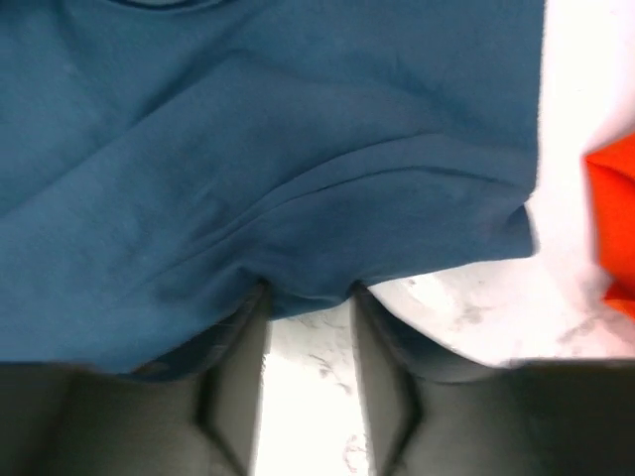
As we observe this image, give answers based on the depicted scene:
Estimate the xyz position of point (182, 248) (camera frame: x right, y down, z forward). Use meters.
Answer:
(-0.051, 0.004, 0.149)

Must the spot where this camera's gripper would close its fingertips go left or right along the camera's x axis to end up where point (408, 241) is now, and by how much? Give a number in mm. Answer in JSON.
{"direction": "right", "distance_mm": 37}

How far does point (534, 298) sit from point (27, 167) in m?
0.20

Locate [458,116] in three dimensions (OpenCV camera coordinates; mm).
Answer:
(53, -45, 143)

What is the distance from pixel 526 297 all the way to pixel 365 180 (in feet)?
0.26

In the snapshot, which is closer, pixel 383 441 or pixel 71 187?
pixel 383 441

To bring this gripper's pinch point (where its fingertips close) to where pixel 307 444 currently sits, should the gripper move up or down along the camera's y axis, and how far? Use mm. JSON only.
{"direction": "down", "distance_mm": 67}

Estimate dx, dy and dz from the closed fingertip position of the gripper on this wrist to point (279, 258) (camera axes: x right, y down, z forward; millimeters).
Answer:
(-12, -13, 1)

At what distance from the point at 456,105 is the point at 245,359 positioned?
0.12m

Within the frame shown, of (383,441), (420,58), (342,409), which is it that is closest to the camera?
(383,441)

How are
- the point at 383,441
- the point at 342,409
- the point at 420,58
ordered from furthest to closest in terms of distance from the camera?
the point at 342,409 > the point at 420,58 > the point at 383,441

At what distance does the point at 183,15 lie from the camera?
13.7cm

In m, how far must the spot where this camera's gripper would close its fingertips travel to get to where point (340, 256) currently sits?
0.02

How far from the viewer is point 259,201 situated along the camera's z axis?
5.78 inches

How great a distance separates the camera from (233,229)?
0.486ft

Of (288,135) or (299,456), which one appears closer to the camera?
(288,135)

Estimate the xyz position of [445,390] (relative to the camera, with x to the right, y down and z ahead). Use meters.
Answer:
(0.015, 0.017, 0.043)

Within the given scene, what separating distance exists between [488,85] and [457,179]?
36 mm

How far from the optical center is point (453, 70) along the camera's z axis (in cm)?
13.9

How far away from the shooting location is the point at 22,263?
5.85 inches

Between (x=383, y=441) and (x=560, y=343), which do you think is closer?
(x=383, y=441)

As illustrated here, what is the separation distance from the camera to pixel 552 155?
0.15 meters

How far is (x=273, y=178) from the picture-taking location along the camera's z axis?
146 mm

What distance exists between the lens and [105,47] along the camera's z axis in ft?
0.46

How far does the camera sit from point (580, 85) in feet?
0.47

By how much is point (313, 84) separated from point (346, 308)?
0.09 meters

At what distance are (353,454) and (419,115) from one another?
0.464ft
